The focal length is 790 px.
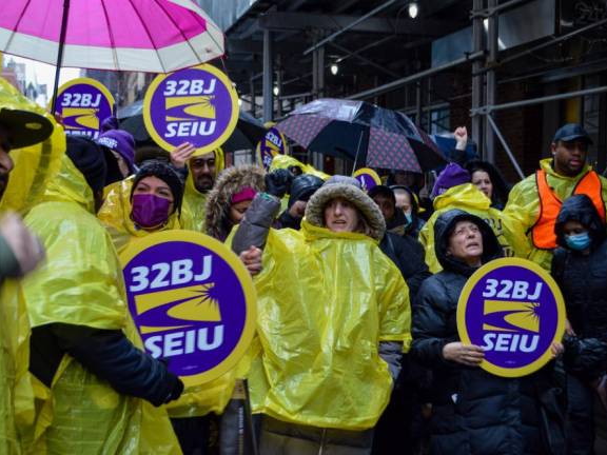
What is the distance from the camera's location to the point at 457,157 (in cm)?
691

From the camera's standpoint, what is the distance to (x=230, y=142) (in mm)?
7599

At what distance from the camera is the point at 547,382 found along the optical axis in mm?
3858

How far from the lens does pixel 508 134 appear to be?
441 inches

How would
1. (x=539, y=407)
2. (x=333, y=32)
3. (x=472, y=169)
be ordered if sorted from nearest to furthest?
(x=539, y=407), (x=472, y=169), (x=333, y=32)

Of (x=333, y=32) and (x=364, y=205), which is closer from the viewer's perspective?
(x=364, y=205)

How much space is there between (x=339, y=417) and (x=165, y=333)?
1080 millimetres

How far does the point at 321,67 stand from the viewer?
12413 mm

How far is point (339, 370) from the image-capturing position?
346 centimetres

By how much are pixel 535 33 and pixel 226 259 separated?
230 inches

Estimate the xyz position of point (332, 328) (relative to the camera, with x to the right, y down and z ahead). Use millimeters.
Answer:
(129, 449, 3514)

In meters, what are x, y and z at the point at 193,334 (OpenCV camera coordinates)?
(-0.38, 0.37, 2.71)

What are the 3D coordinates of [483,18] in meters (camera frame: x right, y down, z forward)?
(1.73, -2.01, 7.60)

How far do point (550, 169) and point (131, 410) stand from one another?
4.09m

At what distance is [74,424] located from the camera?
219cm

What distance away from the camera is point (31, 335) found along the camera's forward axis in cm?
212

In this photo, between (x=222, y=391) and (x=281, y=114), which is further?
(x=281, y=114)

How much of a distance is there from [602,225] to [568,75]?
5246 mm

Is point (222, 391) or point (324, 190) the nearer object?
point (222, 391)

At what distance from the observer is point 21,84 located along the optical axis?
3322 cm

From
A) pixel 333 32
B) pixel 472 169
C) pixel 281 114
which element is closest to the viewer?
pixel 472 169

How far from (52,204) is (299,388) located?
1570 mm

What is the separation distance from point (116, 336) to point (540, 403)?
2363mm
